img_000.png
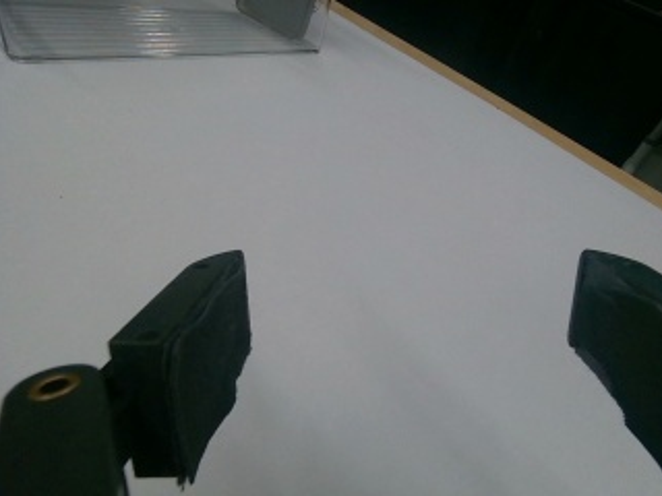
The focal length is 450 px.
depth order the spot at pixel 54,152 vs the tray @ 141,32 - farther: The tray @ 141,32
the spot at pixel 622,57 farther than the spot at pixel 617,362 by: 1330 millimeters
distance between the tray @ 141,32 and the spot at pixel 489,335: 346 millimeters
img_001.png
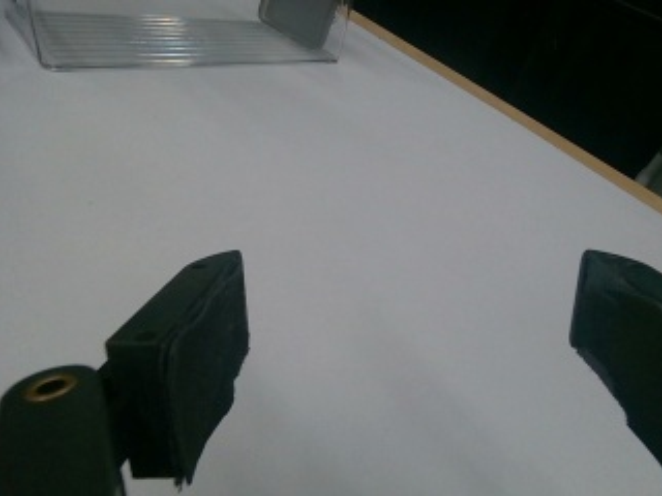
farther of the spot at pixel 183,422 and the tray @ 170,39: The tray @ 170,39
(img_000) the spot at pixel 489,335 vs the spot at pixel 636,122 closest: The spot at pixel 489,335
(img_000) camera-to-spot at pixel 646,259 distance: 299 millimeters
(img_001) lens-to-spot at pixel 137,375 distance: 65 millimeters
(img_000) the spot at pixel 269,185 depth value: 262 millimeters
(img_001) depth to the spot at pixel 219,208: 245 millimeters
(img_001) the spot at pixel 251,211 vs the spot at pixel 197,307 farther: The spot at pixel 251,211
